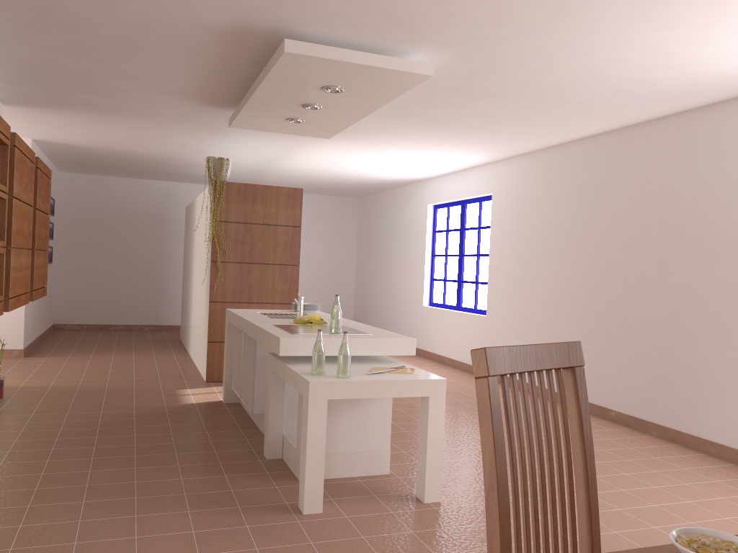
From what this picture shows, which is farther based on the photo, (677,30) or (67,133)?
(67,133)

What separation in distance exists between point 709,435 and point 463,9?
3.41 metres

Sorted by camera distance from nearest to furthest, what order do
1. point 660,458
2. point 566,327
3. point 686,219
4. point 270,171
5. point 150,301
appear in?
point 660,458, point 686,219, point 566,327, point 270,171, point 150,301

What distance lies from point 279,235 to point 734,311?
4096 millimetres

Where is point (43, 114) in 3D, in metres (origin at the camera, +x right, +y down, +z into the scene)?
(-3.04, -1.51, 5.97)

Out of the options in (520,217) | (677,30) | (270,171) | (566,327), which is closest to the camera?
(677,30)

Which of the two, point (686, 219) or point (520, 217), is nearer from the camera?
point (686, 219)

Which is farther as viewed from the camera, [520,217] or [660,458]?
[520,217]

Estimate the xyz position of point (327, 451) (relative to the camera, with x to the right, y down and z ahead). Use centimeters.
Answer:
(-23, 99, 361)

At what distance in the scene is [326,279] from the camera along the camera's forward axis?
11.6 meters

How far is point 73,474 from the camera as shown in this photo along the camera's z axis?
3.49m

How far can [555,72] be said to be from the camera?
4044mm

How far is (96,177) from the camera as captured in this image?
33.7 feet

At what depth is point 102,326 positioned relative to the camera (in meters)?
10.3

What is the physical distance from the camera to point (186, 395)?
567 centimetres

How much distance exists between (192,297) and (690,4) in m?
6.46

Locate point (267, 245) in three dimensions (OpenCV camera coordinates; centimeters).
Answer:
(-104, -31, 650)

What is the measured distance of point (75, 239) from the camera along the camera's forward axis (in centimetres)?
1018

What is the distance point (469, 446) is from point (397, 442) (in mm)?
501

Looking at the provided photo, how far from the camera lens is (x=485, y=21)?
10.8 ft

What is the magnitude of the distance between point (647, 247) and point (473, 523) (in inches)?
120

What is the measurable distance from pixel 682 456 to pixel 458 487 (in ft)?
6.16

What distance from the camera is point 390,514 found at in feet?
10.3
